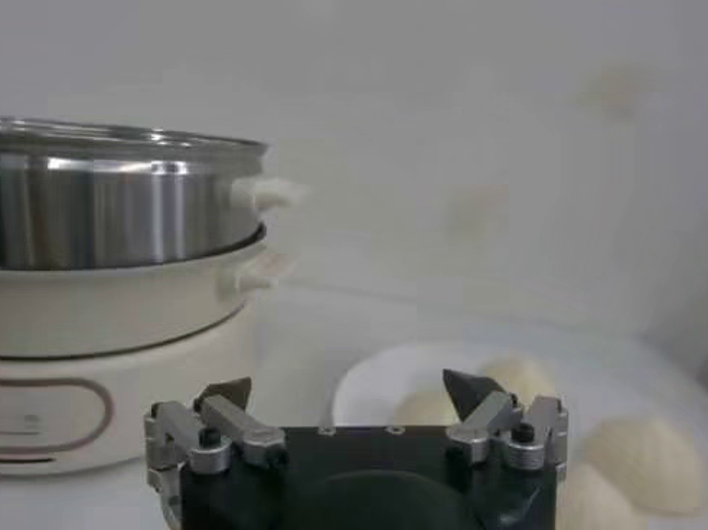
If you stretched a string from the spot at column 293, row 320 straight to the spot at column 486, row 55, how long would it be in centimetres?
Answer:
42.8 centimetres
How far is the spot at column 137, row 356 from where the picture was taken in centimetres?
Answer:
29.4 centimetres
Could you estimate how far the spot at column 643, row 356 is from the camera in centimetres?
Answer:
67.8 centimetres
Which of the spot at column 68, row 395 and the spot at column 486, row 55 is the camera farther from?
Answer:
the spot at column 486, row 55
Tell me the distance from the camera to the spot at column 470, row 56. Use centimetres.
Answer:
63.4 centimetres
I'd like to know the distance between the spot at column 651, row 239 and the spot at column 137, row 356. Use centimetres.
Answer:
64.5 centimetres
